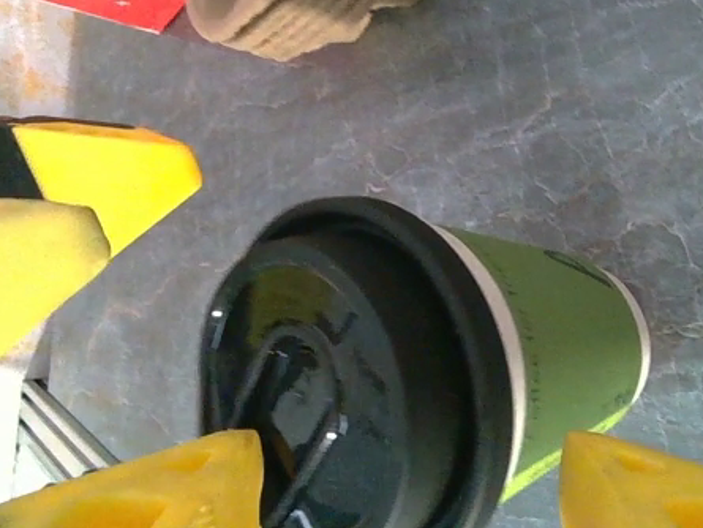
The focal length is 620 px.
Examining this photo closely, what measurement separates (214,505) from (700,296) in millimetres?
172

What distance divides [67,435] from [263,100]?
40.7 cm

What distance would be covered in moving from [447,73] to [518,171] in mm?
60

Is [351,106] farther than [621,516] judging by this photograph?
Yes

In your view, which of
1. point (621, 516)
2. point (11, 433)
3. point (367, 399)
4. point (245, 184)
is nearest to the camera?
point (621, 516)

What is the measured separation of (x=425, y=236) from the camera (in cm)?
12.7

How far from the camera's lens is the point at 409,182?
285mm

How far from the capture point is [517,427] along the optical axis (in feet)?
0.402

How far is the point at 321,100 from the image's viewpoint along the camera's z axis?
1.101 ft

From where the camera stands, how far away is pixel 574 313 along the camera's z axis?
0.513 ft

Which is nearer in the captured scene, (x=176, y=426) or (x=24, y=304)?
(x=24, y=304)

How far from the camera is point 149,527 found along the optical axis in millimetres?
73

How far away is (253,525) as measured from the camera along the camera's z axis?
0.093m

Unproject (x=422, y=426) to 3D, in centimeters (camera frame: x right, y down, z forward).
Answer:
(1.3, 2.9, 11.3)

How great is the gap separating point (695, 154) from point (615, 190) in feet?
0.097

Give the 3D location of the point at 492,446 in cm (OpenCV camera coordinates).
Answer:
(2.7, 3.4, 11.6)

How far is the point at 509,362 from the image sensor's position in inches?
4.86

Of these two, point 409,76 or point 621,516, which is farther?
point 409,76

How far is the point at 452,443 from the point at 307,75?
0.272m

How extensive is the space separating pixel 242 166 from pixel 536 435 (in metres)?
0.300

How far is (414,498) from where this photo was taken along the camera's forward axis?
0.115 meters

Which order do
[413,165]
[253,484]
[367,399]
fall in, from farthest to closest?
[413,165], [367,399], [253,484]

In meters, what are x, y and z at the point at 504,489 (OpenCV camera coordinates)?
(0.032, 0.046, 0.126)
